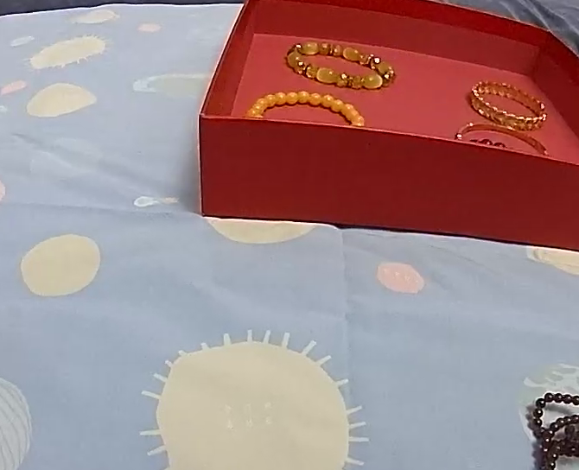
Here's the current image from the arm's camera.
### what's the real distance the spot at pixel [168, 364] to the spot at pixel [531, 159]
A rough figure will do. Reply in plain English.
Around 16 centimetres.

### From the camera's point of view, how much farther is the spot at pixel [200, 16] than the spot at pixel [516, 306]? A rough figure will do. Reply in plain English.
23 centimetres farther.

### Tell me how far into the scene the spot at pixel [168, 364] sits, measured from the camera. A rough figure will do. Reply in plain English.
The camera is 17 centimetres from the spot at pixel [168, 364].

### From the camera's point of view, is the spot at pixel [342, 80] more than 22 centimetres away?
yes

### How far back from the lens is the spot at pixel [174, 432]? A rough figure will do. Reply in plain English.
About 15 centimetres.

